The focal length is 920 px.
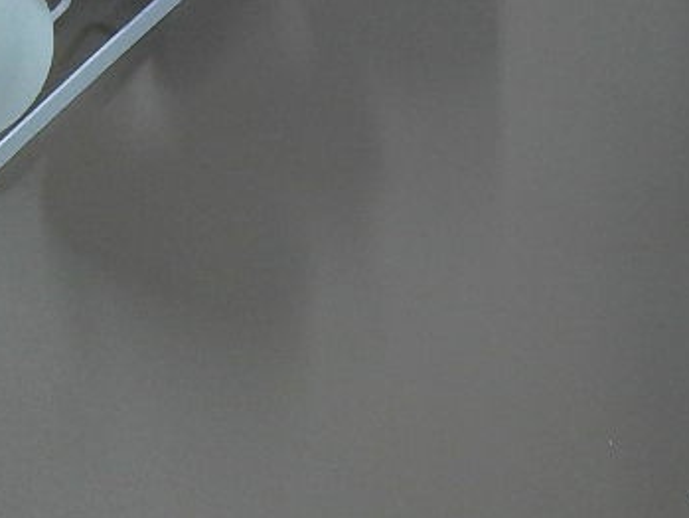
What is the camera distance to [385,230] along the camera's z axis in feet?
1.334

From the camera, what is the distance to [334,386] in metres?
0.396

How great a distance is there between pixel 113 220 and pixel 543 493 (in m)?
0.220

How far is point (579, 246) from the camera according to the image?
402mm

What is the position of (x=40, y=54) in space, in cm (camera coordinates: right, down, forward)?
(-10.1, -6.8, 33.0)

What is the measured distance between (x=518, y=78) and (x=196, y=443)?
0.703 ft

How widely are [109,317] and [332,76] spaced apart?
0.143 metres

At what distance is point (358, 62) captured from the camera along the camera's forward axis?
420 mm

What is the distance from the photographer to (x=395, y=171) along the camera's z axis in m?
0.411

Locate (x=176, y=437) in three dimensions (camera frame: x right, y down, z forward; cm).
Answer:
(-7.1, 7.6, 39.5)

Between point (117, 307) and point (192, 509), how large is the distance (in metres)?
0.092

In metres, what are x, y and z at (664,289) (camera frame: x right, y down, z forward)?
(0.142, 0.013, 0.397)

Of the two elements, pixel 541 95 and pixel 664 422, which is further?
pixel 541 95

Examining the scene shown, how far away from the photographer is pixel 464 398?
0.393m

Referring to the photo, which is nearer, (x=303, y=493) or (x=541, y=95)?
(x=303, y=493)

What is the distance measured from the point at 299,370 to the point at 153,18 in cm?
16.7

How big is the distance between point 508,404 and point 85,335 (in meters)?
0.183

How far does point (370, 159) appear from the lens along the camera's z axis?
1.353ft

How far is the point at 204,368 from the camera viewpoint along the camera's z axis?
400mm

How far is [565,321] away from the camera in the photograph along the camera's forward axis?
0.396m
